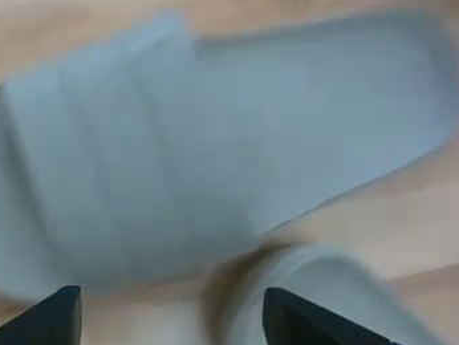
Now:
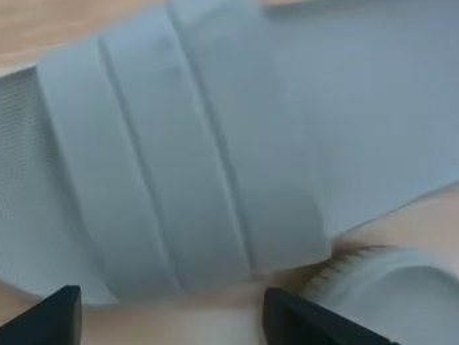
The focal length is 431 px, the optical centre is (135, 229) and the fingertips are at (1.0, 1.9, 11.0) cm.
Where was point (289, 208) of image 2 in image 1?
[222, 208]
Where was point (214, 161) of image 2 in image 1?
[162, 168]
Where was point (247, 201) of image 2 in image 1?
[190, 202]
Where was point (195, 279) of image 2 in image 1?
[148, 271]
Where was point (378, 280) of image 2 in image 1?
[297, 270]
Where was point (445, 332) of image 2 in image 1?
[355, 312]
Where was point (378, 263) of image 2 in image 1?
[297, 256]
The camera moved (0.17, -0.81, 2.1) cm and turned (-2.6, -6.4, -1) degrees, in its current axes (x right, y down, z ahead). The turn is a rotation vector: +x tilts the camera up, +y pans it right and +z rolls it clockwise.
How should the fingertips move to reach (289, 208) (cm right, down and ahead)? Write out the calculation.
Match in image 1: (222, 208)
Lens distortion: small
With the camera's turn undone = (222, 208) rotated by (2.6, 6.4, 1) degrees = (274, 189)
Parallax in y = 189 − 208 = -19 px
Pixels from centre = 189 − 229 = -40 px
Depth = (focal length × move down − pixels from centre × move ahead) / parallax = (431 × (-0.81) − (-40) × 2.1) / (-19) = (-349.11 − (-84)) / (-19) = -265.11 / (-19) = 14.0 cm
Right of the camera = (x − centre x) × depth / focal length = (289 − 135) × 14.0 / 431 = 5.0 cm
Down from the camera = (y − centre y) × depth / focal length = (208 − 229) × 14.0 / 431 = -0.7 cm
Offset = (right, down, depth) − fingertips = (5.0, -0.7, 14.0) − (1.0, 1.9, 11.0) = (4.0, -2.6, 3.0) cm
Would closing now pinch that exact spot? no
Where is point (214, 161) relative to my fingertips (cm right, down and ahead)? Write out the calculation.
Match in image 1: (162, 168)
Lens distortion: small
With the camera's turn undone = (162, 168) rotated by (2.6, 6.4, 1) degrees = (213, 148)
Parallax in y = 148 − 161 = -13 px
Pixels from centre = 148 − 229 = -81 px
Depth = (focal length × move down − pixels from centre × move ahead) / parallax = (431 × (-0.81) − (-81) × 2.1) / (-13) = (-349.11 − (-170.1)) / (-13) = -179.01 / (-13) = 13.8 cm
Right of the camera = (x − centre x) × depth / focal length = (214 − 135) × 13.8 / 431 = 2.5 cm
Down from the camera = (y − centre y) × depth / focal length = (161 − 229) × 13.8 / 431 = -2.2 cm
Offset = (right, down, depth) − fingertips = (2.5, -2.2, 13.8) − (1.0, 1.9, 11.0) = (1.5, -4.1, 2.8) cm
Would closing now pinch that exact spot? no
